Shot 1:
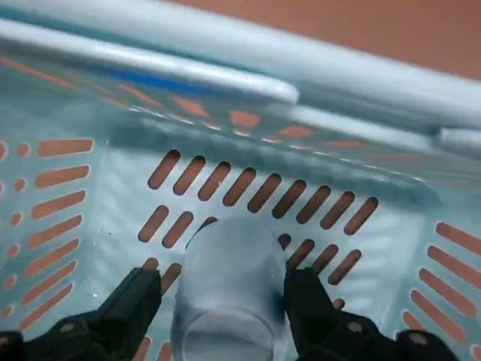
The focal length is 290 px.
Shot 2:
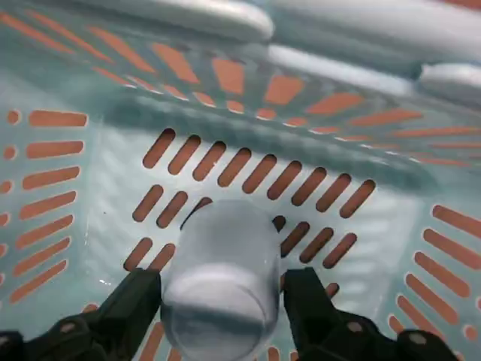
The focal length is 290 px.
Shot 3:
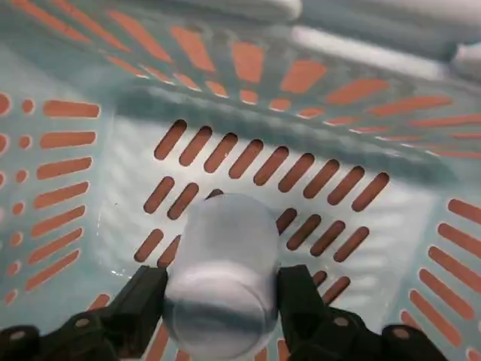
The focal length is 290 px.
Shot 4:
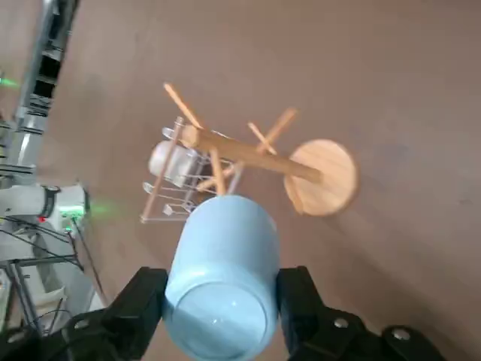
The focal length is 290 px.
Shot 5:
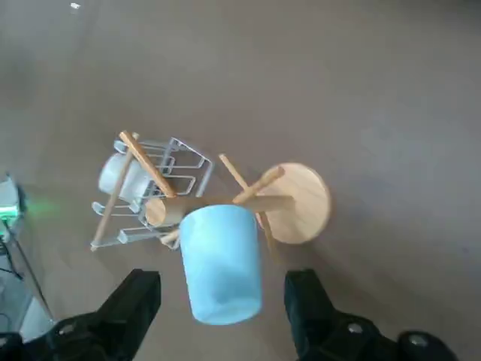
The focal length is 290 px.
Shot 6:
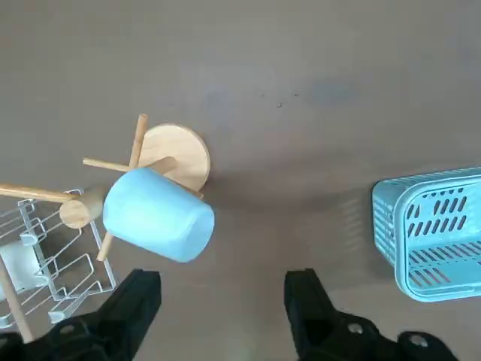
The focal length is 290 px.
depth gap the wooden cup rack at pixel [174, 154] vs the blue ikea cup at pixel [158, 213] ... 11.9 inches
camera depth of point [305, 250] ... 24.3 inches
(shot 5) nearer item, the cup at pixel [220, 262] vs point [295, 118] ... the cup at pixel [220, 262]
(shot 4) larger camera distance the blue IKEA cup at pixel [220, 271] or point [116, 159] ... point [116, 159]
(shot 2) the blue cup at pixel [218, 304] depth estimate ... 4.6 inches
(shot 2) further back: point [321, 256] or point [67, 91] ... point [321, 256]
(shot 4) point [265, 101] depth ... 26.8 inches
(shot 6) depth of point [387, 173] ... 23.0 inches
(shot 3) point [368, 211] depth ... 8.1 inches
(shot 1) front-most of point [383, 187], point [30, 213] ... point [30, 213]
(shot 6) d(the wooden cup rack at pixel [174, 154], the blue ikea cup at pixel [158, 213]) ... 12.6 inches
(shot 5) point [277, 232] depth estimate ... 21.5 inches
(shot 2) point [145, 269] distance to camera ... 8.7 inches
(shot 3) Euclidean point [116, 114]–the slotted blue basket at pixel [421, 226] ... 9.0 inches
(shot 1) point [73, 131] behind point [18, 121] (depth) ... 1.6 inches
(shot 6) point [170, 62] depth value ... 21.1 inches
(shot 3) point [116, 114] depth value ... 7.8 inches
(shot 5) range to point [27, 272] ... 39.4 inches
